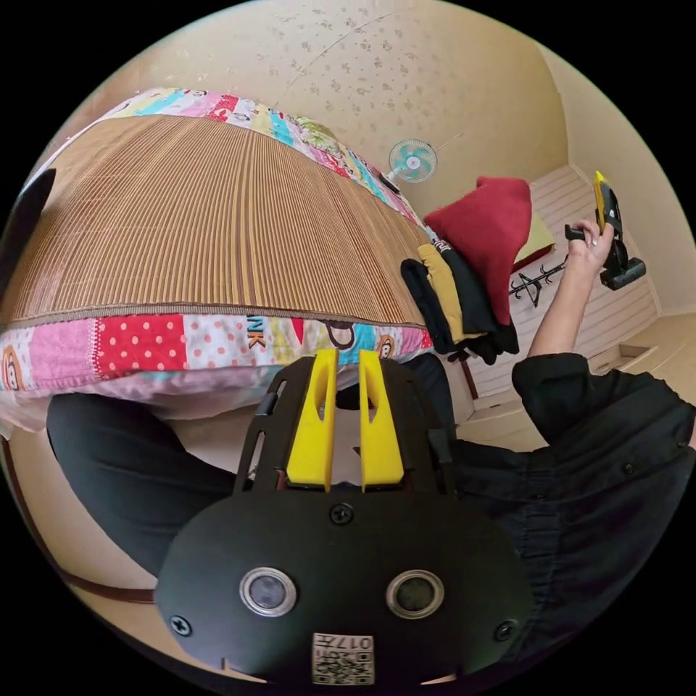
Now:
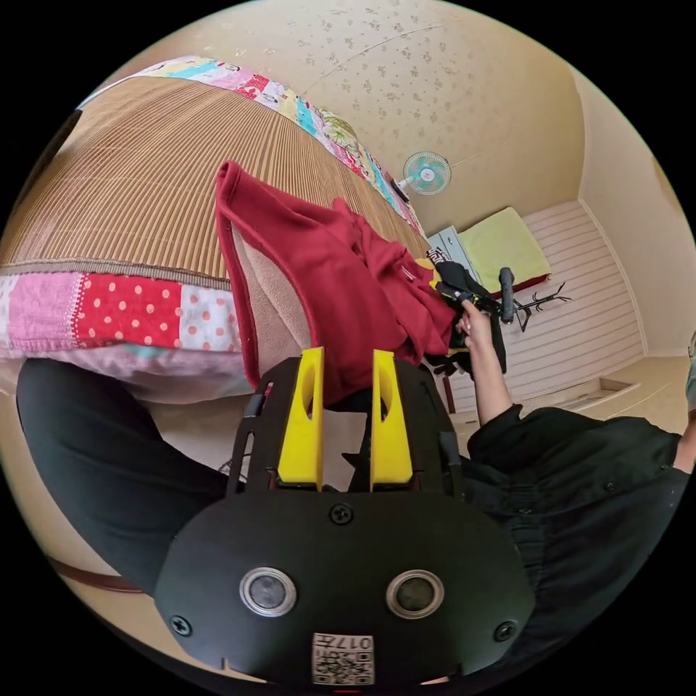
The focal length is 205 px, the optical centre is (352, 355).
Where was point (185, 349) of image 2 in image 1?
[193, 370]
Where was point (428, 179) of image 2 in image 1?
[415, 167]
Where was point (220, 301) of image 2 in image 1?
[217, 324]
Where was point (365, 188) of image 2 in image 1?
[351, 188]
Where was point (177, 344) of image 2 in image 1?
[186, 366]
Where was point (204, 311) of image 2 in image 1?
[205, 335]
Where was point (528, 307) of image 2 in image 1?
[537, 280]
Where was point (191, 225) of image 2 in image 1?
[183, 261]
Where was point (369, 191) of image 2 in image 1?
[355, 189]
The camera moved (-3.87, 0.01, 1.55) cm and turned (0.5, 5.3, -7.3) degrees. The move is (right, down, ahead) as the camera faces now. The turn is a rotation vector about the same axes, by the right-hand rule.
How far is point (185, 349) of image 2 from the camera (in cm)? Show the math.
In image 1: (193, 370)
Lens distortion: too large to triangulate
Depth by eye ≈ 17.3 cm
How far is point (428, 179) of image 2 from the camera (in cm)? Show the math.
In image 1: (415, 167)
Lens distortion: too large to triangulate
Depth by eye ≈ 126.6 cm
